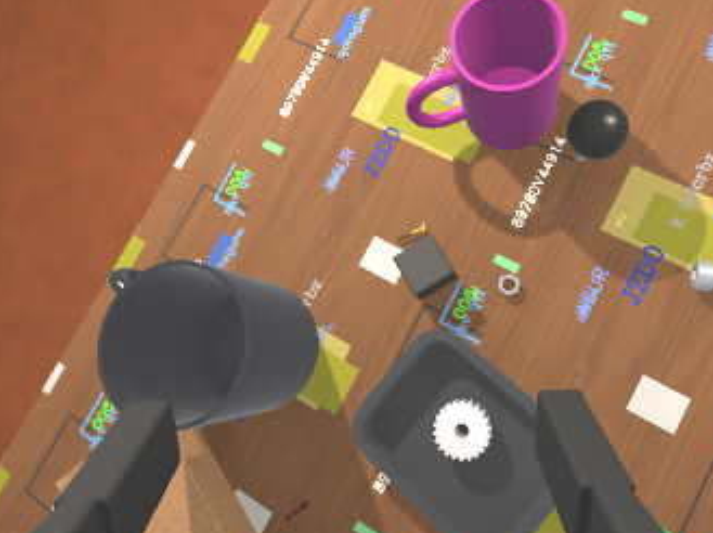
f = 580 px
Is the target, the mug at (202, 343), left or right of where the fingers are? I'd say left.
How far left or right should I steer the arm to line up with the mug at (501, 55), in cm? Something like 8.6 cm to the right.
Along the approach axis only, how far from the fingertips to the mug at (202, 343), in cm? 26.3 cm ahead.
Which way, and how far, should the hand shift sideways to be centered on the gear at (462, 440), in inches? My estimate is 2.0 in to the right.
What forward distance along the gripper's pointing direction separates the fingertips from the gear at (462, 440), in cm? Approximately 18.2 cm.
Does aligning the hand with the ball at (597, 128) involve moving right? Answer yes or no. yes
